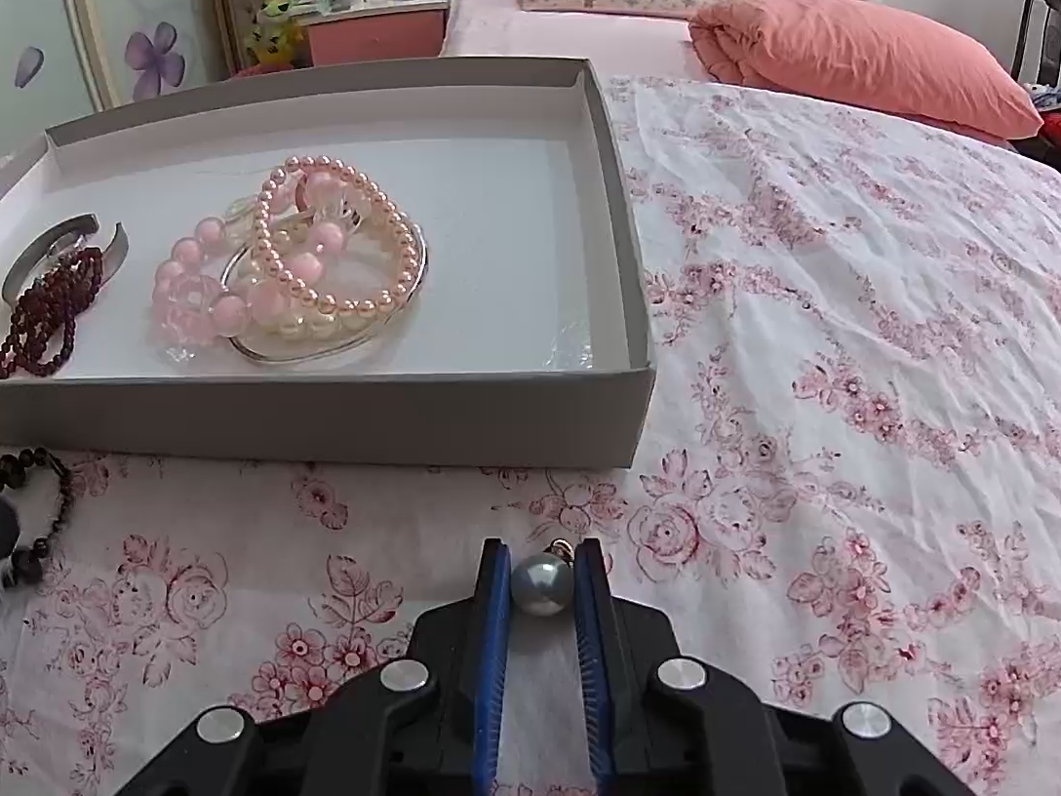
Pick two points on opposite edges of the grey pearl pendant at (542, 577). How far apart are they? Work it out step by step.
Physical span ≈ 1.3 cm
Endpoints: (542, 551), (542, 616)
Span in pixels = 616 - 551 = 65 px
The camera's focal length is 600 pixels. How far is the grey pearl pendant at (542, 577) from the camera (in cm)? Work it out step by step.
Distance = focal length · physical span / span in pixels = 600 · 1.3 / 65 = 12.0 cm
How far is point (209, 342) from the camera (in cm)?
16.7
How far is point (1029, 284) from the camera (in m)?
0.214
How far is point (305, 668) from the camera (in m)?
0.111
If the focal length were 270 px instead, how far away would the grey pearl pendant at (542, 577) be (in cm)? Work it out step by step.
Distance = focal length · physical span / span in pixels = 270 · 1.3 / 65 = 5.4 cm
